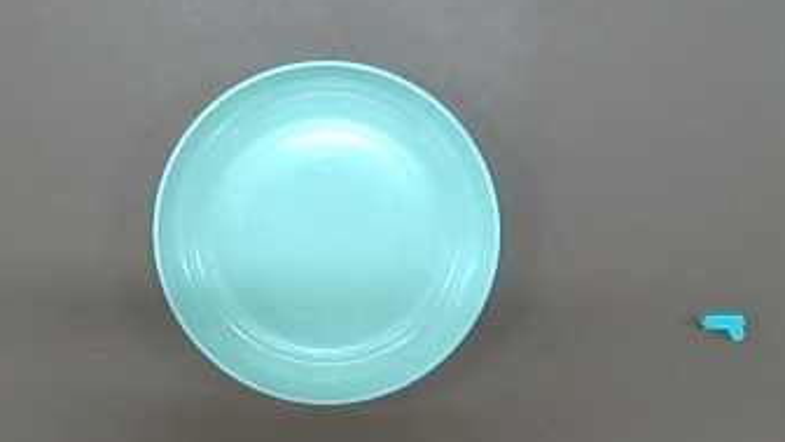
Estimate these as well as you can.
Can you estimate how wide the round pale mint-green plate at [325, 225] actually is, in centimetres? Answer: 19.6
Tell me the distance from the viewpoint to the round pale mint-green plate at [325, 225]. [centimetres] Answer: 53.7
